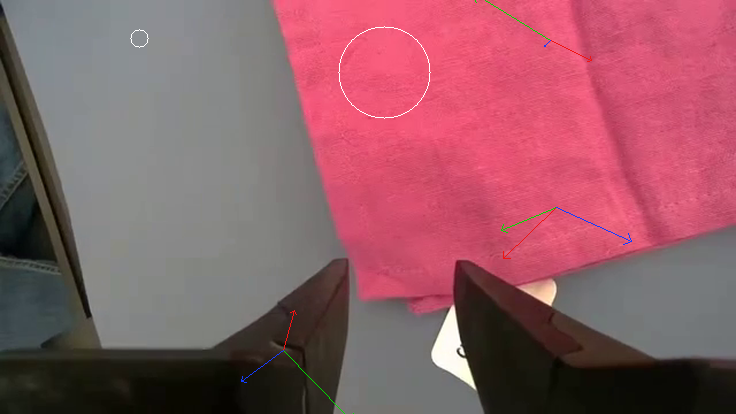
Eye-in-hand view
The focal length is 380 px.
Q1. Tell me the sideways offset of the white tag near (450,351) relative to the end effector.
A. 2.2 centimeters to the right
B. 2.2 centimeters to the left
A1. A

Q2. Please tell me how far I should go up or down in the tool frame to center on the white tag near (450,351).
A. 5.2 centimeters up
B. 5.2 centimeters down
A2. B

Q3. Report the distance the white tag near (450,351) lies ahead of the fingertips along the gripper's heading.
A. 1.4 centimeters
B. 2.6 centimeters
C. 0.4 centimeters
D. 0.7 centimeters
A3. B

